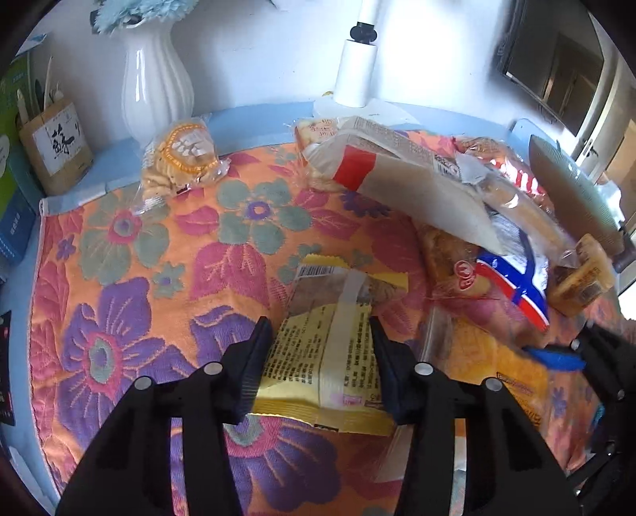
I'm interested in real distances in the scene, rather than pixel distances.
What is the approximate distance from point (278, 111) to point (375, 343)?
331mm

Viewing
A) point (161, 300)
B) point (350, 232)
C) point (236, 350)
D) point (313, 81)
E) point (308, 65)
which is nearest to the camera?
point (236, 350)

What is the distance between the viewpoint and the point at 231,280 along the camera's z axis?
0.457ft

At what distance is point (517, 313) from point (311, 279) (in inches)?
6.74

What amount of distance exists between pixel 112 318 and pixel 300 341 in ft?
0.40

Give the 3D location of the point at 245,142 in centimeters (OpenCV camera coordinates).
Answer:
(-7.4, -12.2, 22.2)

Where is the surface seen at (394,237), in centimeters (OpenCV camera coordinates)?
(5.6, -1.8, 17.5)

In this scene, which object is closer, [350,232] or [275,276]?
[275,276]

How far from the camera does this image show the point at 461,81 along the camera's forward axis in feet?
1.22

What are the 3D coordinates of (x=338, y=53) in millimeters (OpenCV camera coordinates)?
(32, -325, 279)

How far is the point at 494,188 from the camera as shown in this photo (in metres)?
0.14

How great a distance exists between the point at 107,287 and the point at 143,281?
0.107ft

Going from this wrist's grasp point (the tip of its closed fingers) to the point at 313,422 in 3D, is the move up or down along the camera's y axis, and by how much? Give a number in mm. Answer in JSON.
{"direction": "down", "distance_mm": 28}

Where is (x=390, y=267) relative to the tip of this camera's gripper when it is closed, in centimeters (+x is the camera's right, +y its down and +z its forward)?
(4.8, -3.1, 2.9)

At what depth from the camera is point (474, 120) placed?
447 mm

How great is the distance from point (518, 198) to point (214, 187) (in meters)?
0.25

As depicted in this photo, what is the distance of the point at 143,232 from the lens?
0.15 metres

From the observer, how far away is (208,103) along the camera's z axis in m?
0.28

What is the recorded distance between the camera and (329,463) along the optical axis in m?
0.09

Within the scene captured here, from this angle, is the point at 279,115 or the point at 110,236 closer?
the point at 110,236

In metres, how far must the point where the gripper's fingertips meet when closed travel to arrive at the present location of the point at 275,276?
0.04

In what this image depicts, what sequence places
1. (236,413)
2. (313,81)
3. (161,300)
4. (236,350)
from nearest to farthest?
(236,413)
(236,350)
(161,300)
(313,81)

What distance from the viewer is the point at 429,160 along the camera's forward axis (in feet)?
0.53

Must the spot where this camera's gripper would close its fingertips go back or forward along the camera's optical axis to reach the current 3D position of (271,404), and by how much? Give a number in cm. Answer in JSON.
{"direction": "back", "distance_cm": 4.6}

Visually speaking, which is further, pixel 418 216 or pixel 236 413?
pixel 418 216

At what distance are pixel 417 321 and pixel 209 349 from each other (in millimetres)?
122

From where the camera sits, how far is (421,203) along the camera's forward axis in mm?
131
